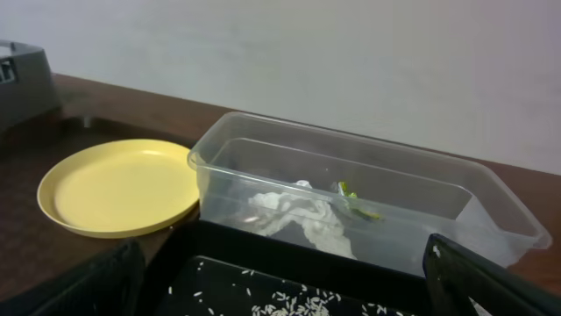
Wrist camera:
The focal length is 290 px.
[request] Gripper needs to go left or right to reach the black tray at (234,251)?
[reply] left
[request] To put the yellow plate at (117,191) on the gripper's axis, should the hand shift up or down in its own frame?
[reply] down
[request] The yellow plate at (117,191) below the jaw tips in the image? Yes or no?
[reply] no
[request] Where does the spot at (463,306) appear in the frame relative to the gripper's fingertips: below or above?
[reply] below
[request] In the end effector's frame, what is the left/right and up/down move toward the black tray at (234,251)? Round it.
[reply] left 4 cm and down 13 cm
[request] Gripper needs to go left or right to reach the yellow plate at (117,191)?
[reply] left
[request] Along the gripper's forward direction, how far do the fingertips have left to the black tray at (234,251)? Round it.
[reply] 14 cm
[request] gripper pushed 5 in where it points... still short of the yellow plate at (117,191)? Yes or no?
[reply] yes
